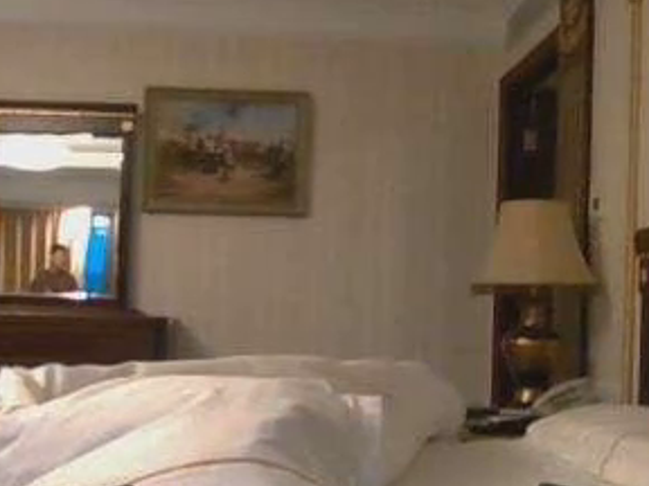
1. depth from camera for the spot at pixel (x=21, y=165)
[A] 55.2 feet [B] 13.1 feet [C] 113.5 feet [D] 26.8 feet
B
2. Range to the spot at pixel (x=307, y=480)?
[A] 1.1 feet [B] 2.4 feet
B
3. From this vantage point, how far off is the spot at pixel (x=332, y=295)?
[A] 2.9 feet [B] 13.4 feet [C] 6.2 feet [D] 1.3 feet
B
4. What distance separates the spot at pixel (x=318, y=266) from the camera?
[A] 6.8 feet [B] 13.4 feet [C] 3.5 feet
B
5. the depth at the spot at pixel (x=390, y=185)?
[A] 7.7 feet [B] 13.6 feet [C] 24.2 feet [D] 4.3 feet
B
